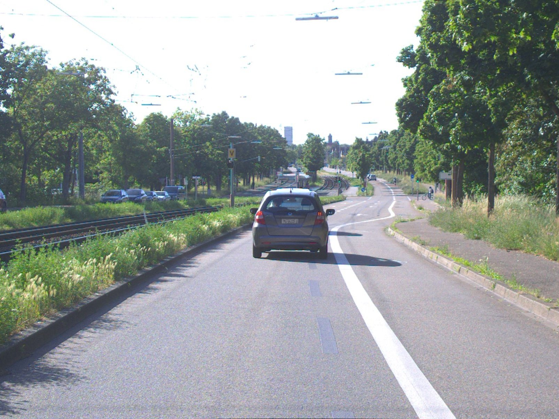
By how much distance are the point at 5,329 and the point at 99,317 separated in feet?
11.7

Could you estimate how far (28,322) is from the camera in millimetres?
11404

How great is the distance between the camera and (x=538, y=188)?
2443 inches

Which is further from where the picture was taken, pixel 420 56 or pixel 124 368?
pixel 420 56

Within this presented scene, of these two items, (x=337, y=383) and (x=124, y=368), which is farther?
(x=124, y=368)

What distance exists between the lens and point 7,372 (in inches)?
384

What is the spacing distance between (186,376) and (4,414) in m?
2.03

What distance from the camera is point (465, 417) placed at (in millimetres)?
8099

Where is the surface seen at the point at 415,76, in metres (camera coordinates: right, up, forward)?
(6.01, 5.86, 52.82)

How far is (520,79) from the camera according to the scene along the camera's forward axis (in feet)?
86.6

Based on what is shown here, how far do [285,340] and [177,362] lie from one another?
6.25 ft

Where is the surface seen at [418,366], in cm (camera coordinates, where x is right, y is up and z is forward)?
(121, -136, 1040)

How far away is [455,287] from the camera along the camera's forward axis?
62.3 ft

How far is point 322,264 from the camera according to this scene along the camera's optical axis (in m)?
24.0

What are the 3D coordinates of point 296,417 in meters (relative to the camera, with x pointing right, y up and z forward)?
(0.11, -1.38, 8.00)

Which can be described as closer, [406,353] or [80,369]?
[80,369]

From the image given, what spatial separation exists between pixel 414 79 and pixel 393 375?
144ft

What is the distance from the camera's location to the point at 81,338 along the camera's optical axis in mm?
12112

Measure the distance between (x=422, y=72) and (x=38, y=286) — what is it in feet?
136

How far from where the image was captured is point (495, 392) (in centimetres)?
915

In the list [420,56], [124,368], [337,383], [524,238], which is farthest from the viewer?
[420,56]

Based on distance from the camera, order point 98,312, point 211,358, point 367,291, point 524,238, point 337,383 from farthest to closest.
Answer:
1. point 524,238
2. point 367,291
3. point 98,312
4. point 211,358
5. point 337,383

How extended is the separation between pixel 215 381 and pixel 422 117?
4330 cm
